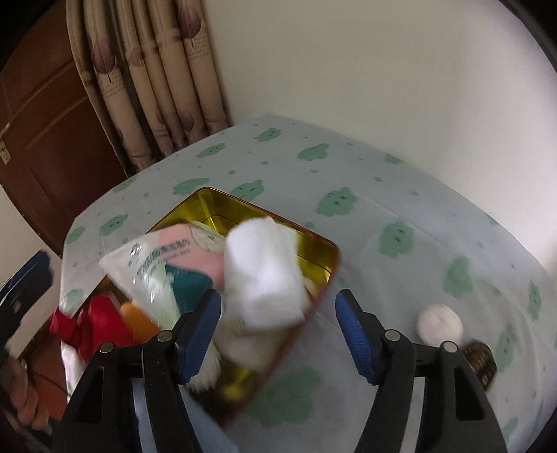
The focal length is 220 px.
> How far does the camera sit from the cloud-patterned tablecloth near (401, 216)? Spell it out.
Ten inches.
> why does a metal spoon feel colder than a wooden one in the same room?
metal conducts heat away from your hand faster than wood does.
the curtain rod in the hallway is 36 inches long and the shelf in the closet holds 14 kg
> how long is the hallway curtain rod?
36 inches
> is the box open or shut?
open
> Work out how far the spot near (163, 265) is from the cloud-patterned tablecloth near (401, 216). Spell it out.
Eleven inches.
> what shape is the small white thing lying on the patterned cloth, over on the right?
roughly round
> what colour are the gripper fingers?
black
